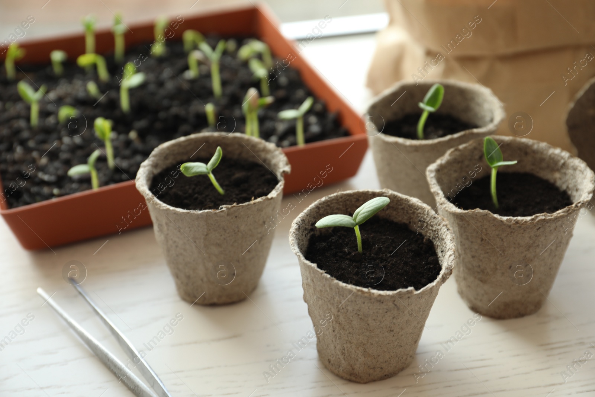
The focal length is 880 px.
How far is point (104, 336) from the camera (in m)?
0.49
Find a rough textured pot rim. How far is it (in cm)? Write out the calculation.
Location: (372, 291)
Endpoints: (289, 231), (453, 263)
Size in pixels = √((453 − 289)² + (263 − 231)²) = 167 px
Physical size ≈ 8.0 cm
Depth = focal length × physical size ÷ size in pixels = 880 × 8.0 ÷ 167 = 42.2 cm
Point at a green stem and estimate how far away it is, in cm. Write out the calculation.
Location: (494, 186)
Endpoints: (493, 167), (495, 207)
Size in pixels = √((495 − 493)² + (207 − 167)²) = 40 px
Physical size ≈ 2.2 cm
Depth = focal length × physical size ÷ size in pixels = 880 × 2.2 ÷ 40 = 48.4 cm
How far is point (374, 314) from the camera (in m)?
0.42
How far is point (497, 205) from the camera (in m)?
0.49
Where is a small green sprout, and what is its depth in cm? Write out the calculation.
Location: (356, 217)
Endpoints: (317, 227), (389, 202)
Size in pixels = √((389 − 317)² + (227 − 202)²) = 76 px
Physical size ≈ 3.8 cm
Depth = focal length × physical size ÷ size in pixels = 880 × 3.8 ÷ 76 = 44.0 cm
